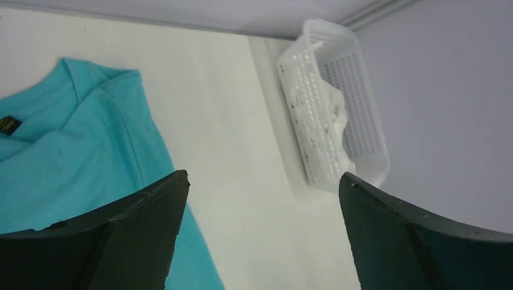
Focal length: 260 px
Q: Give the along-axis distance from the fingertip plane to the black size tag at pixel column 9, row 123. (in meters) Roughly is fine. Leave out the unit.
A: 0.08
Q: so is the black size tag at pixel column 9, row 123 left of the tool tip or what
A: yep
